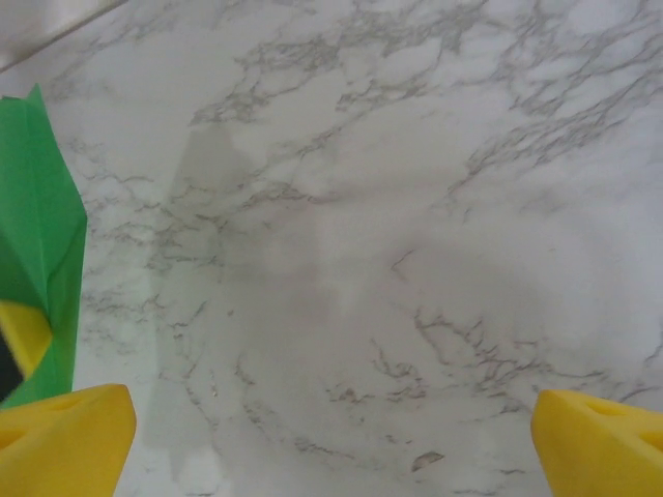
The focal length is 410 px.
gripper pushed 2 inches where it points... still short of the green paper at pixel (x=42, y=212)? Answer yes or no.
yes
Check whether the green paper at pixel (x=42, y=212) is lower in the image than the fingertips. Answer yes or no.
no
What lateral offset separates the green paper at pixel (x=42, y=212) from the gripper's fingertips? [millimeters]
left: 141
